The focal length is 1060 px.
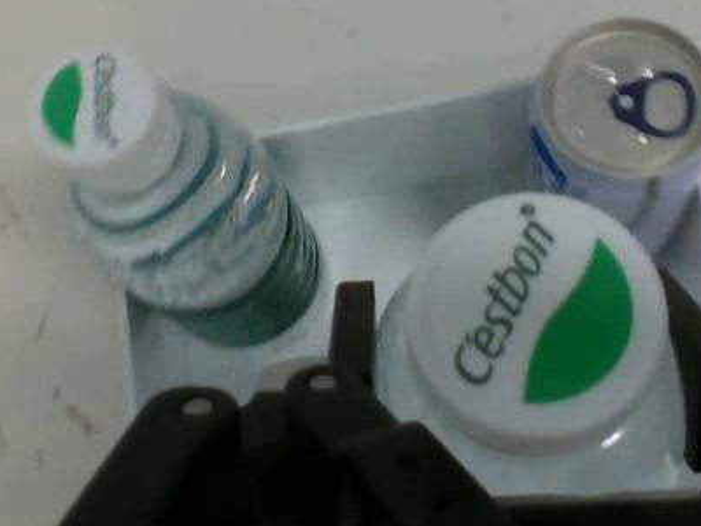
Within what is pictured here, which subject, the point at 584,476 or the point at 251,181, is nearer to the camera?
the point at 584,476

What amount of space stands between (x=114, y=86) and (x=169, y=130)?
1.7cm

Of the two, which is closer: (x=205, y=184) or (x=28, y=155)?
(x=205, y=184)

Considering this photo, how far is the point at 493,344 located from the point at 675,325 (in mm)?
30

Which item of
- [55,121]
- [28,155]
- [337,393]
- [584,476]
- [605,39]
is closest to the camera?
[337,393]

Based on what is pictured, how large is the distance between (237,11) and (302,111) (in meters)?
0.059

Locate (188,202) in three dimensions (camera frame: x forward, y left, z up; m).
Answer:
(0.277, 0.043, 0.016)

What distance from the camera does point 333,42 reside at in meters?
0.460

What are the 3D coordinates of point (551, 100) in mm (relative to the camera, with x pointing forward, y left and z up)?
(296, -56, 45)

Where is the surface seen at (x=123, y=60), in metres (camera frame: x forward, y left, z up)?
(0.248, 0.054, 0.048)

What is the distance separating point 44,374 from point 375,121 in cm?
17.6

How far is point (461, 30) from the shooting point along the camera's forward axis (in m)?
0.455

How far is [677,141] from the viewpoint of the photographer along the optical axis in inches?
11.33

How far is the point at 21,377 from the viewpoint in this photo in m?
0.432

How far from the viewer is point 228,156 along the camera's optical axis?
0.286m

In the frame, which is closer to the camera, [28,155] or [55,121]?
[55,121]

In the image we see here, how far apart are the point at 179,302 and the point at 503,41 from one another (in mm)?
208

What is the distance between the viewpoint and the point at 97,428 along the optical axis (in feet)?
1.387

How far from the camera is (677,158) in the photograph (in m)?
0.286

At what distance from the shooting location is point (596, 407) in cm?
15.7

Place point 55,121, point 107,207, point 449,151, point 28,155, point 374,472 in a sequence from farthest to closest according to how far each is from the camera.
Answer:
point 28,155
point 449,151
point 107,207
point 55,121
point 374,472

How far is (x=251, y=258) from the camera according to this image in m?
0.312

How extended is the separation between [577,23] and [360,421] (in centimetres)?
35.3
